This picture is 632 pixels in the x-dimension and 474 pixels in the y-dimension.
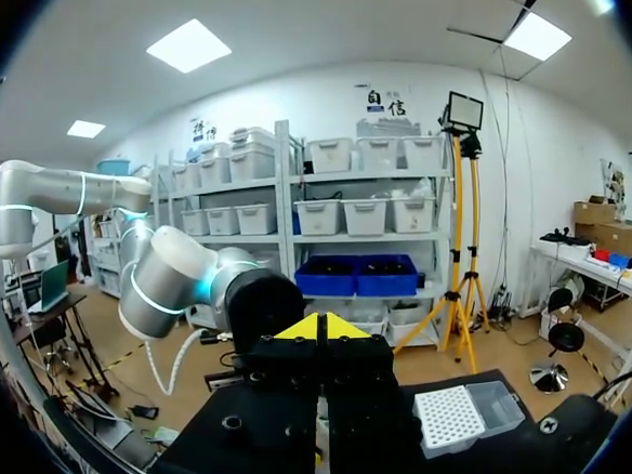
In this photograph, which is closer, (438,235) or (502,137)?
(438,235)

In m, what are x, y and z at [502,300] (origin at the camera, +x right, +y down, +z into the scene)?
(1.937, 0.679, 1.724)

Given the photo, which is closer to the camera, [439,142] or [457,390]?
[457,390]

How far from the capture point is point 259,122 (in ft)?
6.830

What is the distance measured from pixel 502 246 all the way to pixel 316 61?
2611mm

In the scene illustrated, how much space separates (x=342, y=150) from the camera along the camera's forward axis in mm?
1428

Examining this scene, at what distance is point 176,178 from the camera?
1.803 m

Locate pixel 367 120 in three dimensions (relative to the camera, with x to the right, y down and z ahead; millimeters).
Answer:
(463, -1062, 1858)

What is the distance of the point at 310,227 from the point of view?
1.531 metres

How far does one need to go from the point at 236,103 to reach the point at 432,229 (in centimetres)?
231.7

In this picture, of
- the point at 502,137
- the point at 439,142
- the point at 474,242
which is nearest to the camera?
the point at 439,142

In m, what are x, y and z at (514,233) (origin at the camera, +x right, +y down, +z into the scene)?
(2.007, -0.025, 1.664)

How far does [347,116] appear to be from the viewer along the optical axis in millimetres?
1892

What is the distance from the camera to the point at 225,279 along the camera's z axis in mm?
286

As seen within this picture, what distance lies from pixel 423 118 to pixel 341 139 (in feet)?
3.267

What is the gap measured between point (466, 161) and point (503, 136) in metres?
0.616

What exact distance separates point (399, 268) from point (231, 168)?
154.1 centimetres

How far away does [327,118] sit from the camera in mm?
1935

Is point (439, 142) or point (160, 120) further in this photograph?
point (160, 120)

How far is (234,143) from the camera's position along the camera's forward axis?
1.615 metres

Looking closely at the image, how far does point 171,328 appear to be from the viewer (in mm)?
278

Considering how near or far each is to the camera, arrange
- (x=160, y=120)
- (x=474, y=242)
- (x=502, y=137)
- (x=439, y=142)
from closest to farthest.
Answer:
(x=439, y=142), (x=474, y=242), (x=502, y=137), (x=160, y=120)

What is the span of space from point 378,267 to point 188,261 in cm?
163.5
